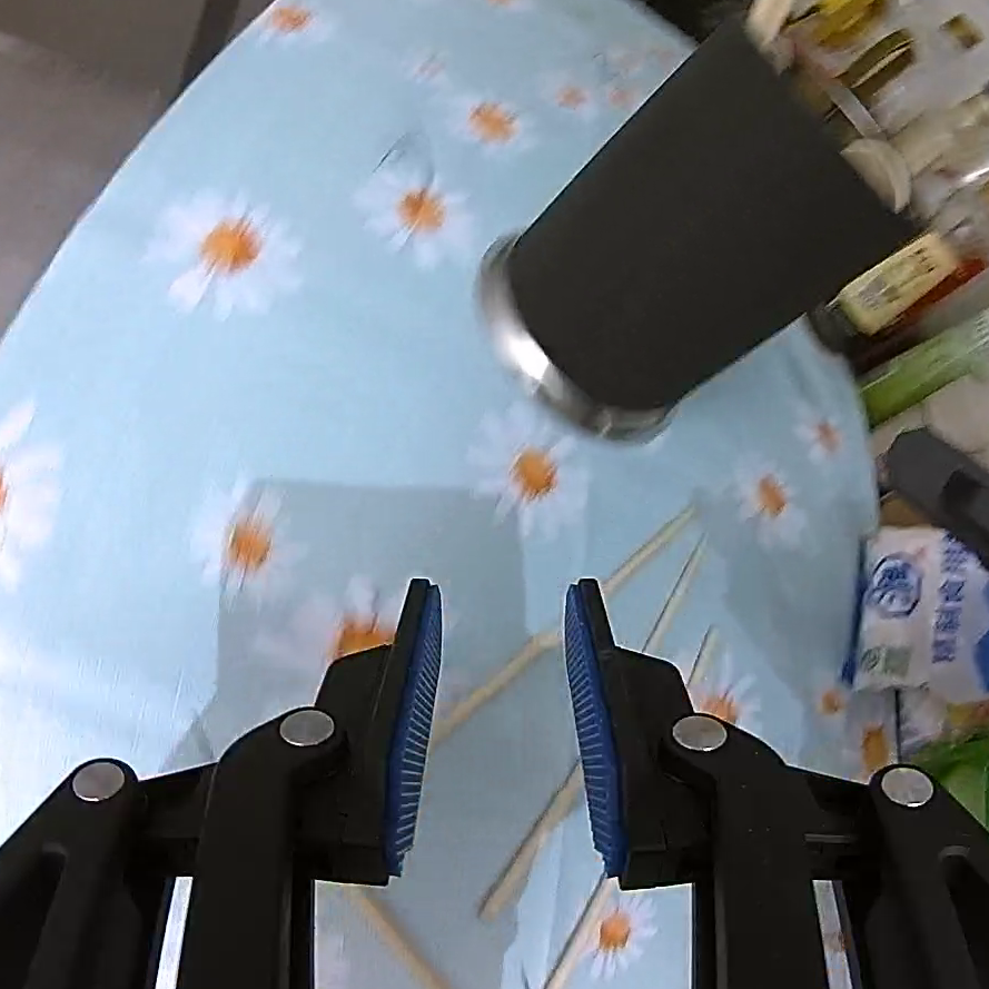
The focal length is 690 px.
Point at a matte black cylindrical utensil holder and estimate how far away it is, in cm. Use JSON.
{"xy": [723, 211], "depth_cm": 21.3}
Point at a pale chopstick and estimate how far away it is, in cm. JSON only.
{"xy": [371, 910], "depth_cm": 16.5}
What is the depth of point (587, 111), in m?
0.45
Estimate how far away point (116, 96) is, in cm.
127.1
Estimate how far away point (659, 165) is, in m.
0.22
